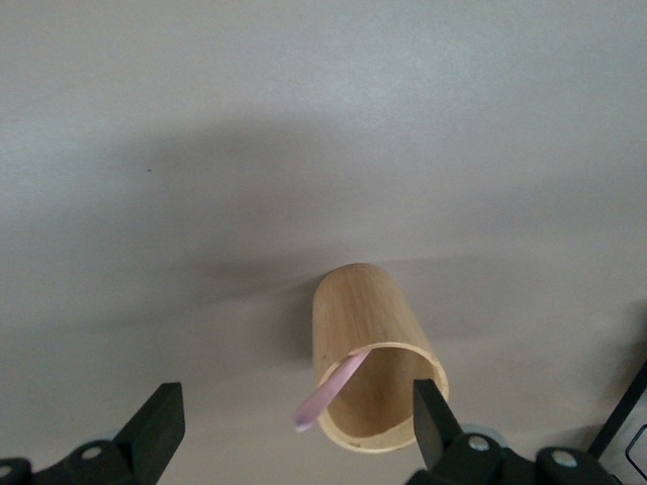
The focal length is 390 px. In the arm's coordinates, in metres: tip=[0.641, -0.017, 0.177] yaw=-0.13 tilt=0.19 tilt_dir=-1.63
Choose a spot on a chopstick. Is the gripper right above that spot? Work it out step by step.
Chopstick: pixel (326, 393)
Where the gripper would land: (308, 252)
Gap right in the image ≈ 0.011 m
Gap up in the image ≈ -0.026 m
Image right, in the arm's axes = (cos(yaw), sin(yaw)) = (cos(-0.13), sin(-0.13)) = (0.992, -0.130)
Image up, in the arm's axes = (-sin(yaw), cos(yaw)) = (0.130, 0.992)
Move = gap right × image right + gap up × image up = 0.011 × (0.992, -0.130) + (-0.026) × (0.130, 0.992) = (0.008, -0.027) m
Goal = tip + move = (0.641, -0.017) + (0.008, -0.027) = (0.649, -0.044) m
Distance to move = √(0.008² + (-0.027)²) = 0.028 m
Lined up (within 0.02 m)? 0.028 ≥ 0.02, so no
